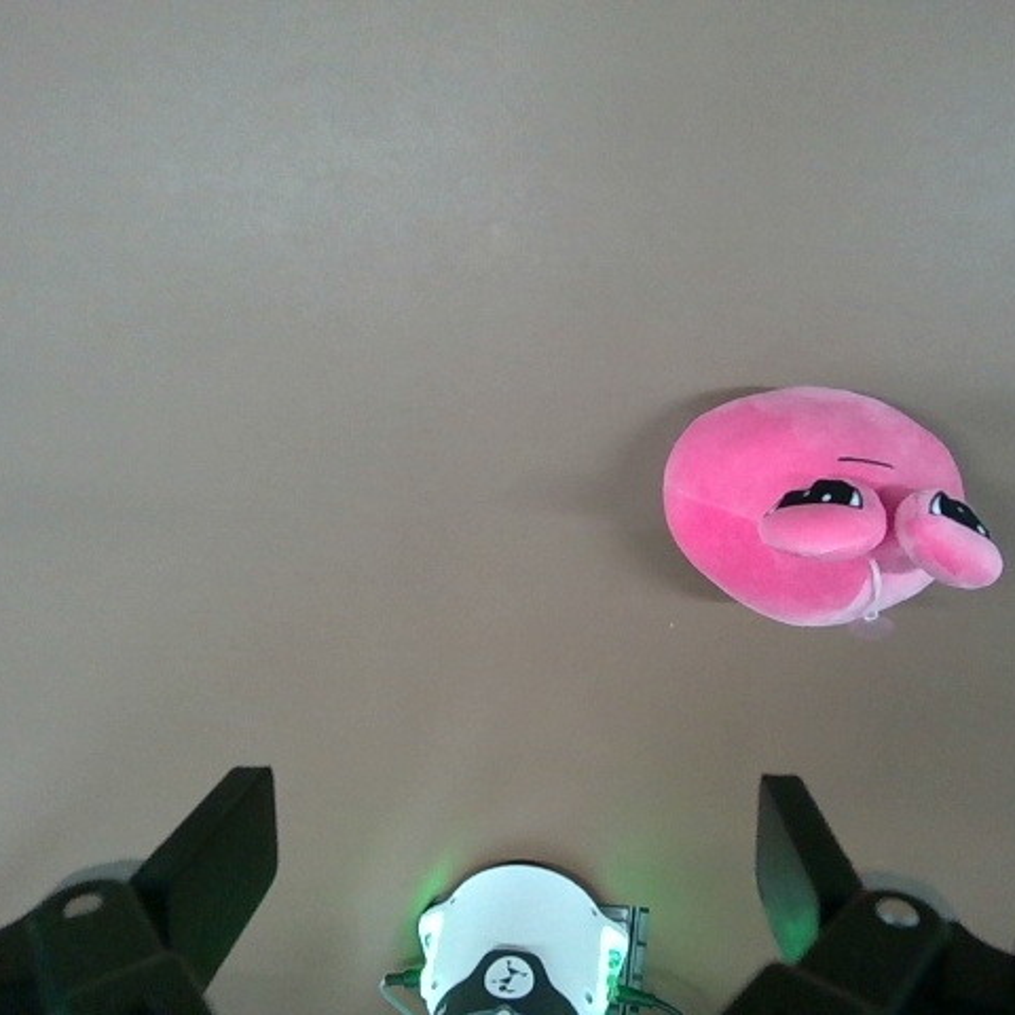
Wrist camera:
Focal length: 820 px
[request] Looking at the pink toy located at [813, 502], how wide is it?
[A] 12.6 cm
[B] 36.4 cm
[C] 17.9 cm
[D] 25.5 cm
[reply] C
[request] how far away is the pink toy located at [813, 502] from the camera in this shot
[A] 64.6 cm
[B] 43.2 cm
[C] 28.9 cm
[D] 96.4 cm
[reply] B
